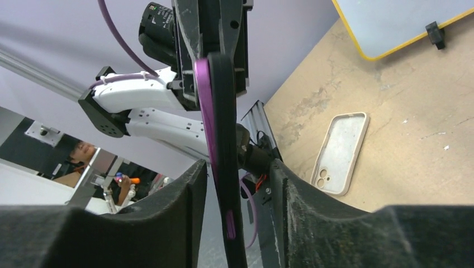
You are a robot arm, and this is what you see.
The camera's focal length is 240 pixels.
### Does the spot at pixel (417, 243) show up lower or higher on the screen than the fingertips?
lower

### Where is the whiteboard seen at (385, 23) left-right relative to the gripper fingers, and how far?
24.0 cm right

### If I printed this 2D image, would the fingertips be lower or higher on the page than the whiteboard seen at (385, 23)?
lower

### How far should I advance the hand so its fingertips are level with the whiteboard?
31.3 cm

